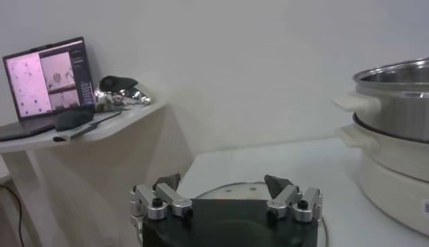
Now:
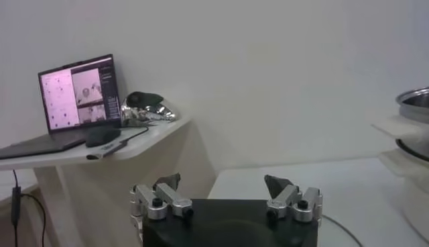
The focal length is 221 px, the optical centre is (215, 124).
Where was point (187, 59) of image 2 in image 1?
[161, 42]
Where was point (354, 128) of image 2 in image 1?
[323, 109]
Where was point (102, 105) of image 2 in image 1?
[74, 91]
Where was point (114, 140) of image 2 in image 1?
[86, 124]
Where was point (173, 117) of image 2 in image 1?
[148, 101]
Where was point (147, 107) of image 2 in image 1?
[121, 91]
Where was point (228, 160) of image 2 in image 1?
[205, 143]
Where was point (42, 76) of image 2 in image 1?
[8, 61]
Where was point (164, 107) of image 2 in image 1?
[139, 91]
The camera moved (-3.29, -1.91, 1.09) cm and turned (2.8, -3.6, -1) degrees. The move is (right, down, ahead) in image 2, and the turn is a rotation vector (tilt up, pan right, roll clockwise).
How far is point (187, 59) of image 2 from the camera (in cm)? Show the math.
Match in image 1: (161, 42)
Lens distortion: small
Corrected for the turn = (161, 42) rotated by (-2.8, 3.6, 1) degrees = (178, 54)
Parallax in x = 178 − 187 = -9 px, too small to triangulate
Depth ≈ 71.6 cm
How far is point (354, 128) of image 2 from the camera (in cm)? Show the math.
Match in image 1: (323, 109)
Lens distortion: small
Corrected for the turn = (323, 109) rotated by (-2.8, 3.6, 1) degrees = (341, 122)
Parallax in x = 341 − 354 = -13 px
Pixels from centre = 341 − 215 = 126 px
Depth = (focal length × move right − pixels from centre × move ahead) ÷ parallax = (221 × (-3.29) − 126 × 1.09) ÷ (-13) = (-727.09 − 137.34) ÷ (-13) = -864.43 ÷ (-13) = 66.5 cm
